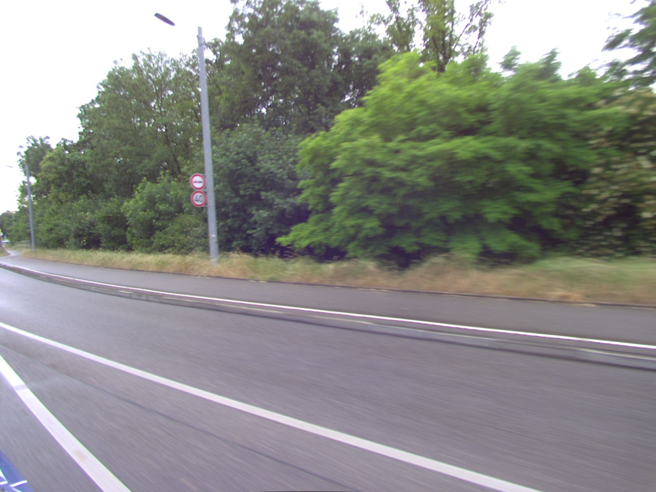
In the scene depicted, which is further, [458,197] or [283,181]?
[283,181]

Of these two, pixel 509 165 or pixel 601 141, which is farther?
pixel 601 141

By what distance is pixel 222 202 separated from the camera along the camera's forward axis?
17.8 metres

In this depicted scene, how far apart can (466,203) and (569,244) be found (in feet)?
11.7

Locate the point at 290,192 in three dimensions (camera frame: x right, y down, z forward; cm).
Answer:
(-159, -216, 1703)

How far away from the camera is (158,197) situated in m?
24.0

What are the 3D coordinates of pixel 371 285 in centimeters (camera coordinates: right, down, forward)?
(109, 98, 1044)

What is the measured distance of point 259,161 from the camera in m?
16.3

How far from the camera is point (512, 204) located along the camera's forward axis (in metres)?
10.4

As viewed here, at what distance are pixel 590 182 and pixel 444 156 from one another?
4209mm

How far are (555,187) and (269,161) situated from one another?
10.2 meters

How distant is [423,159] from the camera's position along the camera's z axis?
33.0ft

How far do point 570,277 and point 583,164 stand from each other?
365 cm

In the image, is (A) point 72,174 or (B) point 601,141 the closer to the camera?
(B) point 601,141

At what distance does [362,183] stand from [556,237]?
245 inches

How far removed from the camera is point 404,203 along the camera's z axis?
1234 cm

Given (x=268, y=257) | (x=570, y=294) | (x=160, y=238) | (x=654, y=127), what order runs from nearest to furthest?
(x=570, y=294) → (x=654, y=127) → (x=268, y=257) → (x=160, y=238)

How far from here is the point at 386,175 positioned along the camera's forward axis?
34.8ft

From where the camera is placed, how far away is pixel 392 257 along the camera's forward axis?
12.5 meters

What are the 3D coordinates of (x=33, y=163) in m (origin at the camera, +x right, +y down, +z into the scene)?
(-36.94, -10.07, 49.72)

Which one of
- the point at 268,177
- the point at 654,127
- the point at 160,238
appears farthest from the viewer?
the point at 160,238

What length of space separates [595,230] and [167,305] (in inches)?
466

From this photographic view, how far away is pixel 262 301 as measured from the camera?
30.7 ft
